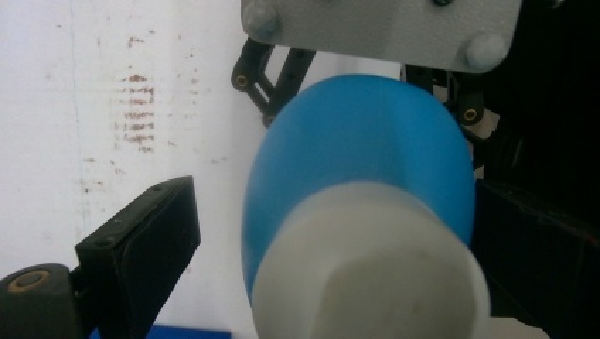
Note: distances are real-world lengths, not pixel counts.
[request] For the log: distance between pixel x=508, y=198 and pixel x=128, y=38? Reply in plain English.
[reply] distance from pixel x=508, y=198 to pixel x=128, y=38 is roughly 31.9 cm
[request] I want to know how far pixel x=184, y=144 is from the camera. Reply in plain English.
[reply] The image puts pixel x=184, y=144 at a depth of 29.4 cm.
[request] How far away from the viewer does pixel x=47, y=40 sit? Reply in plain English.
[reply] Pixel x=47, y=40 has a depth from the camera of 28.1 cm.
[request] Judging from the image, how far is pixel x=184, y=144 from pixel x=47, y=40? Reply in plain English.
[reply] The segment joining pixel x=184, y=144 and pixel x=47, y=40 has a length of 15.6 cm.
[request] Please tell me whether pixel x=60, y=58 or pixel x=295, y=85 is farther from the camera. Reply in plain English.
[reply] Given pixel x=60, y=58 and pixel x=295, y=85, the farther one from the lens is pixel x=60, y=58.
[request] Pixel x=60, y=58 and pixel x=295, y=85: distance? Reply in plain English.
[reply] Pixel x=295, y=85 lies at a distance from pixel x=60, y=58 of about 24.9 cm.
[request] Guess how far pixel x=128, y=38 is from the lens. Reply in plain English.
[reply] Pixel x=128, y=38 is at a depth of 27.9 cm.
